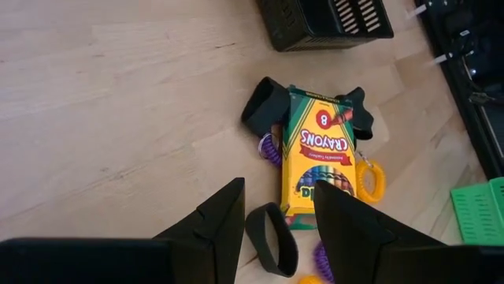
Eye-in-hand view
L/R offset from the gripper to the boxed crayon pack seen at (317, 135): Right: 5 centimetres
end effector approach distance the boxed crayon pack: 12 centimetres
